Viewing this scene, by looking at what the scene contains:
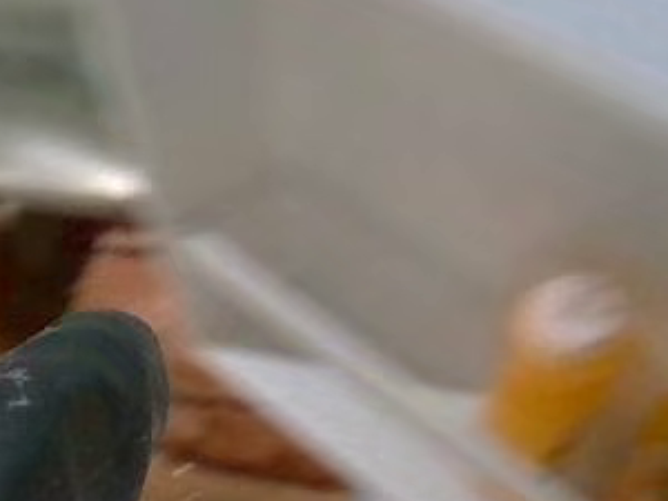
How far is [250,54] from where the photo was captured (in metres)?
0.417

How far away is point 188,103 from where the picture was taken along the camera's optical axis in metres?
0.423

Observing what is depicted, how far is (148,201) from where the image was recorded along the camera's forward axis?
0.460m

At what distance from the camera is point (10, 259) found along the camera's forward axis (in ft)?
3.015

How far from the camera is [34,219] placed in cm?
94.8

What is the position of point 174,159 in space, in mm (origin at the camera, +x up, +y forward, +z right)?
(43, 442, -76)

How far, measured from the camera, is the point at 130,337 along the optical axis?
0.096 meters

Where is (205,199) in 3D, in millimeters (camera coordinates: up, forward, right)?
(25, 466, -65)

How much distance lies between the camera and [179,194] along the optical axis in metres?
0.458

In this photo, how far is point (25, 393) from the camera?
73 millimetres

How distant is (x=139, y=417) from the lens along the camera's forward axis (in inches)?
3.70
